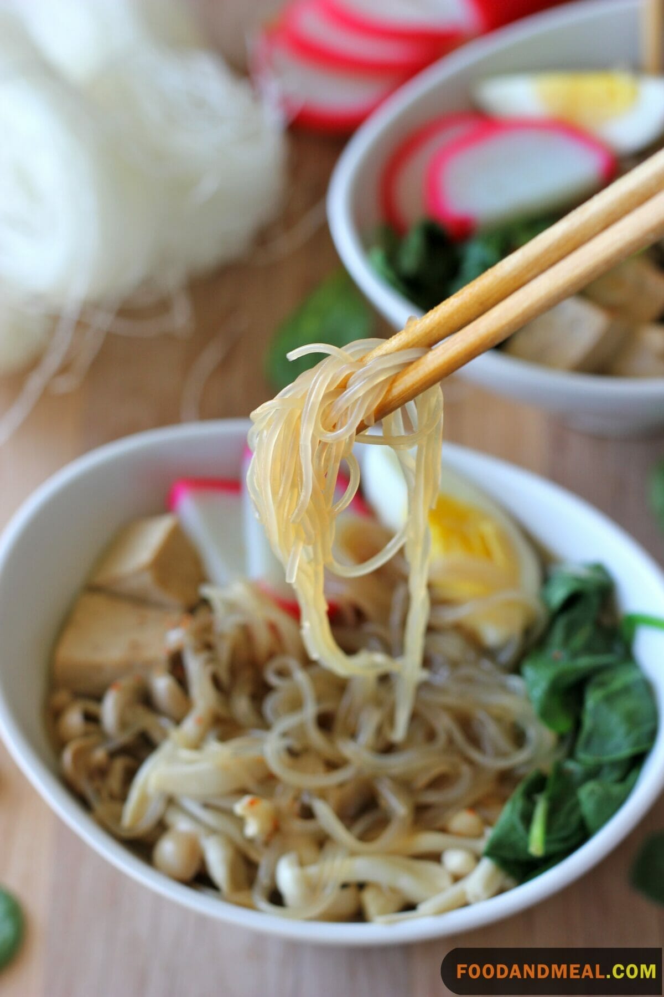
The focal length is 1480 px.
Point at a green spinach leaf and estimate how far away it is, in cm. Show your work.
Position in the image: (318, 326)
Opposite edges: (267, 374), (357, 290)
Span in pixels = sqrt((357 - 267)**2 + (374 - 290)**2) = 123 px
Physical span ~ 3.3 cm
Distance = focal length * physical span / span in pixels = 1480 * 3.3 / 123 = 39.7 cm
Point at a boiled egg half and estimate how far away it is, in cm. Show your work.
Position in the image: (464, 550)
Opposite edges: (372, 447), (530, 622)
Span in pixels = sqrt((530 - 372)**2 + (622 - 447)**2) = 236 px
Physical span ~ 5.1 cm
Distance = focal length * physical span / span in pixels = 1480 * 5.1 / 236 = 32.0 cm
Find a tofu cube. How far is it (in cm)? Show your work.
Position in the image: (109, 642)
Opposite edges: (53, 668), (179, 612)
Span in pixels = sqrt((179 - 53)**2 + (668 - 612)**2) = 138 px
Physical span ~ 3.0 cm
Distance = focal length * physical span / span in pixels = 1480 * 3.0 / 138 = 32.2 cm
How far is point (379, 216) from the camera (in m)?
0.391
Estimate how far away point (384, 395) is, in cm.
26.0
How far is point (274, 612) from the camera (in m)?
0.316
